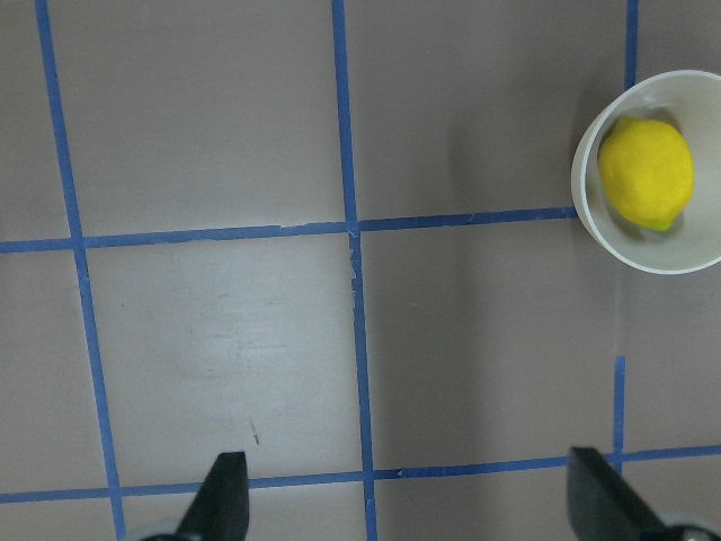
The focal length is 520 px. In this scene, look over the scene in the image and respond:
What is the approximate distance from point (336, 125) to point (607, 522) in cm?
37.8

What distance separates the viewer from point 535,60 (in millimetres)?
437

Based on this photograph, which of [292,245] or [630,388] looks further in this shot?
[630,388]

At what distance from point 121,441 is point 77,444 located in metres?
0.041

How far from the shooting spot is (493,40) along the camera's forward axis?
433 mm

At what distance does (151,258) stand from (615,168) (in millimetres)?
393

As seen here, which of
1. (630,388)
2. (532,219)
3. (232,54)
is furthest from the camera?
(630,388)

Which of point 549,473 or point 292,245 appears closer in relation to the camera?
point 292,245

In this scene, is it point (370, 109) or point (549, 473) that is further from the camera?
point (549, 473)

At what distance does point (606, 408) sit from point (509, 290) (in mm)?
151

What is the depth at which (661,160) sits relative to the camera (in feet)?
1.298

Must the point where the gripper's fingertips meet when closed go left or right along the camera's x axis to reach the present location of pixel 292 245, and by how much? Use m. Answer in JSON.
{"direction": "left", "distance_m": 0.075}

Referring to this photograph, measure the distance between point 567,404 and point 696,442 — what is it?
0.447 ft

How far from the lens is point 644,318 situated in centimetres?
47.9

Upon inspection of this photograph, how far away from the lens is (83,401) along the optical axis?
0.478 metres

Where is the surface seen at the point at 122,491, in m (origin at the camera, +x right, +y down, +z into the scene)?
(-0.229, 0.208, 0.495)

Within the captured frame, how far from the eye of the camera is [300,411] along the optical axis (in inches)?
19.11

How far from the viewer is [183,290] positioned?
46.2 cm

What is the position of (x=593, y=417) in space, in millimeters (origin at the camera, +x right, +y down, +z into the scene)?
(217, 137, 494)

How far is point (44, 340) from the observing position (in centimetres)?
46.7

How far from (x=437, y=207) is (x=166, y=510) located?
383 millimetres

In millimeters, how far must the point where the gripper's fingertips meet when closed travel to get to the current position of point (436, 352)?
324

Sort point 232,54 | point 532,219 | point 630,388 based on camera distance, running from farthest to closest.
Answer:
point 630,388
point 532,219
point 232,54

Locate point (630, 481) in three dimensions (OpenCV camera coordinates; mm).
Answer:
(260, 204, 507)

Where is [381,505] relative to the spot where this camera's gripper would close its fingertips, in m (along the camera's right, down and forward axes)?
(0.005, 0.167, 0.344)

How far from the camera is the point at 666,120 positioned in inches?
17.04

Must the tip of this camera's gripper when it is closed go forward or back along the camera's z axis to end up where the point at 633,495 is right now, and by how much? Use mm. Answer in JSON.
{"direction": "back", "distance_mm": 43}
